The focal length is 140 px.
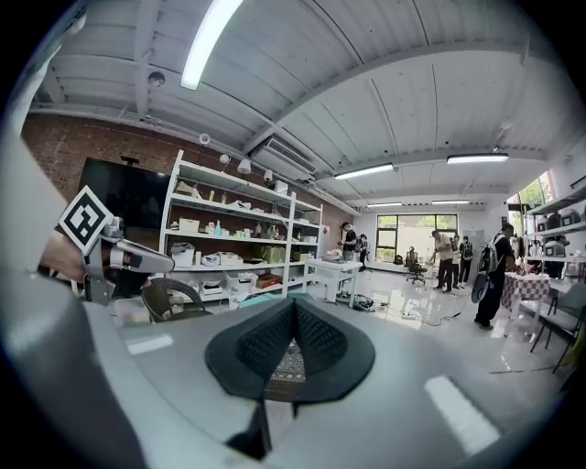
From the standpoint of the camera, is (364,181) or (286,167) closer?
(286,167)

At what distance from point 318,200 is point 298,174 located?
4.880 feet

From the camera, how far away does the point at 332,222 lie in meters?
5.062

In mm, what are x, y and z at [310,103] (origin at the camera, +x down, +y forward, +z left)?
(-1522, 1300, -173)

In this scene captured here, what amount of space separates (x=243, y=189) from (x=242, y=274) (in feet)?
4.594

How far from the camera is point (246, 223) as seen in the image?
2.634 m

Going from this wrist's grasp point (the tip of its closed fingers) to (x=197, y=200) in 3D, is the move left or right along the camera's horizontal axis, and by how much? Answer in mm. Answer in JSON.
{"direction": "left", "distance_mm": 1229}

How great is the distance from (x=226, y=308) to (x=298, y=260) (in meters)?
1.701

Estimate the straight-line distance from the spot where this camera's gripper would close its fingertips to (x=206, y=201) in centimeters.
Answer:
190.1

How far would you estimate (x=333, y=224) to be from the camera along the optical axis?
5.094 m

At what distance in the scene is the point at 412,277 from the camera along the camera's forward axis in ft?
13.296

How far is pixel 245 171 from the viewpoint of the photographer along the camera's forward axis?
2.032 meters

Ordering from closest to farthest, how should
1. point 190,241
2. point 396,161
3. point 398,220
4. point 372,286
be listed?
point 190,241 → point 396,161 → point 372,286 → point 398,220

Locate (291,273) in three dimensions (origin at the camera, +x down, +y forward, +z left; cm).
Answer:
(107.0, 341.1, 12.0)

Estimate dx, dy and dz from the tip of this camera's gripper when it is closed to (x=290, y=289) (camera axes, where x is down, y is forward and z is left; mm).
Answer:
(1184, 2670, 112)

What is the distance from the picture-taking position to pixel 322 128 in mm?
1944

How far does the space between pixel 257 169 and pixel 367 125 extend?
223.4 cm

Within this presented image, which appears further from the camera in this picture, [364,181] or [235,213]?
[364,181]

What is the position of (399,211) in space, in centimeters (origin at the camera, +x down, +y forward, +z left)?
(-83.3, 491.4, -426.9)

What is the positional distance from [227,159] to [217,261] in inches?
58.51

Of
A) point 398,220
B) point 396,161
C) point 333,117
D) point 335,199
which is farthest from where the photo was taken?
point 398,220

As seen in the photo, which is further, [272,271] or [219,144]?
[272,271]

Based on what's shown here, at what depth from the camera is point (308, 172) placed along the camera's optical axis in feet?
10.014

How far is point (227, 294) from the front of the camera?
5.799 ft

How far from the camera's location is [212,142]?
1934mm

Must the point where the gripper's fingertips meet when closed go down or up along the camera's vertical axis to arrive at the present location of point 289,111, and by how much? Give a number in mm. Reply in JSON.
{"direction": "up", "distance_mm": 1639}

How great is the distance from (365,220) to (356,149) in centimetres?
415.7
